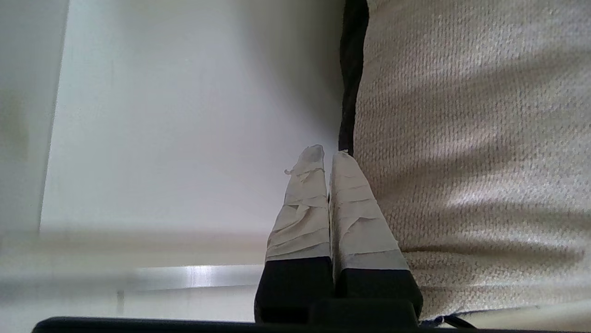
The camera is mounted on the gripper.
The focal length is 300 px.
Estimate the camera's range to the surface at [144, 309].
7.1 inches

